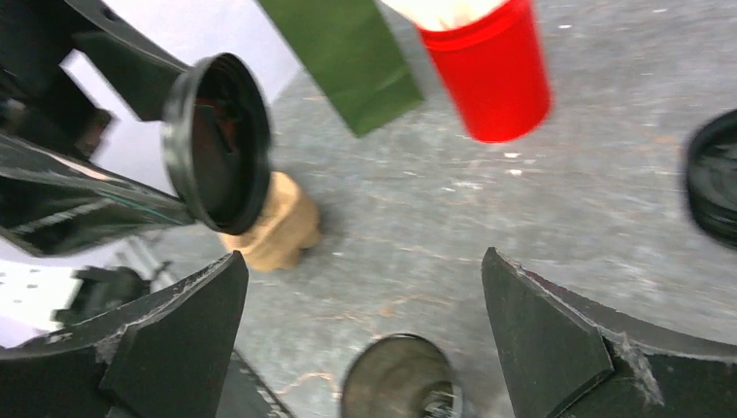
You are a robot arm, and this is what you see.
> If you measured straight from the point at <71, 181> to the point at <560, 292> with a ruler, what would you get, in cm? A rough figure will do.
19
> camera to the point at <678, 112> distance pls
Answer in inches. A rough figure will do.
15
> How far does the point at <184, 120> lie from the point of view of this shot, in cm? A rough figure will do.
18
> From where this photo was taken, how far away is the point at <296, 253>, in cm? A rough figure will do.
52
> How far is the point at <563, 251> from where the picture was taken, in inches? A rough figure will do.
15
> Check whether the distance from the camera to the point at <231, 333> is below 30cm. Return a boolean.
true
